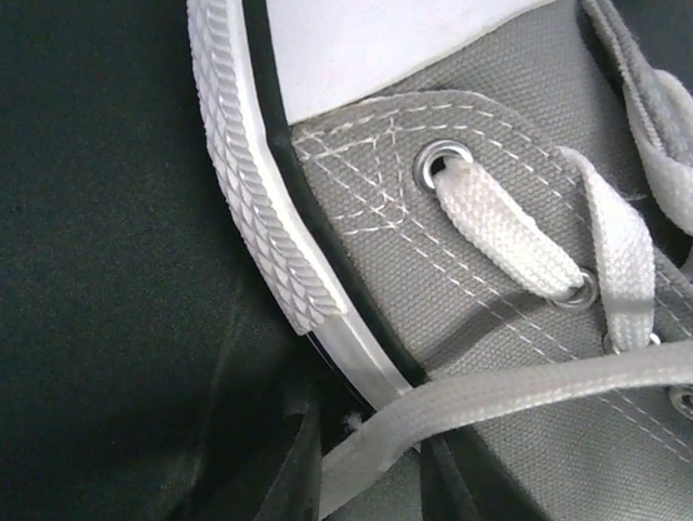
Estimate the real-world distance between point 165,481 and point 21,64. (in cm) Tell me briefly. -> About 8.1 cm.
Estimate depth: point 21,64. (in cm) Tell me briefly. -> Around 9.2 cm.
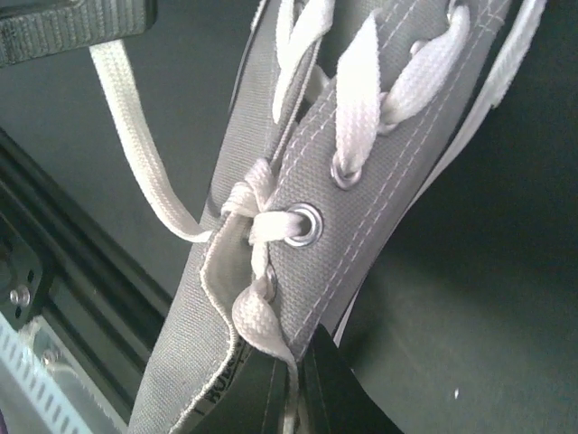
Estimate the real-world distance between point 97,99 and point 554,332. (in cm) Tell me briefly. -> About 26.2 cm.
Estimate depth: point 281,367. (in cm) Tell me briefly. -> Around 7.4 cm.
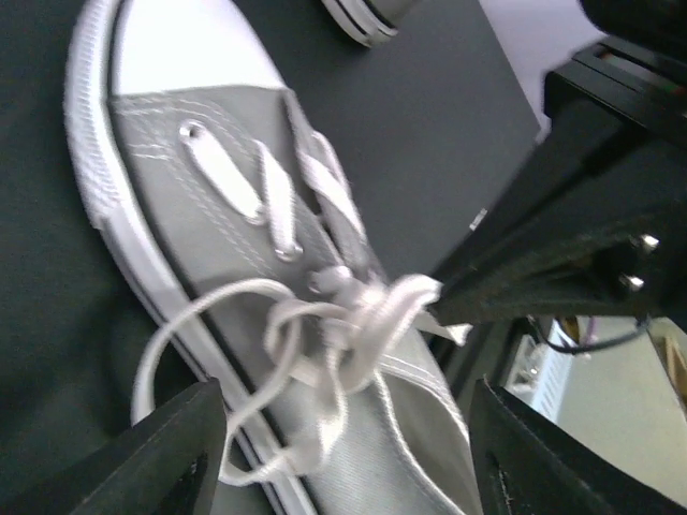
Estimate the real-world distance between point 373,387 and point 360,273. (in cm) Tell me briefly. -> About 4.1 cm.
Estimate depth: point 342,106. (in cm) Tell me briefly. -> Around 26.9 cm.
